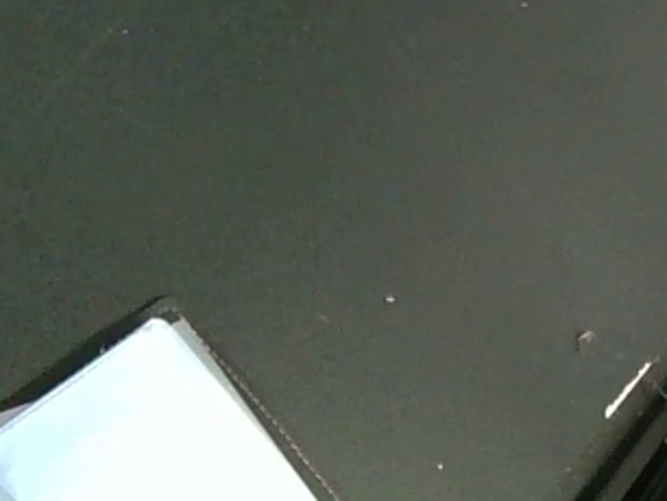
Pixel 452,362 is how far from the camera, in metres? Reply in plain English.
0.303 m or so.
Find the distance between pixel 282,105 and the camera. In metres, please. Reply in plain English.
About 0.312 m.
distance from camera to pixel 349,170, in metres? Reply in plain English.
It's 0.316 m away.
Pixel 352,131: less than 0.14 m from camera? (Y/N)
N
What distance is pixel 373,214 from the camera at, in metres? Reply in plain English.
Approximately 0.312 m.
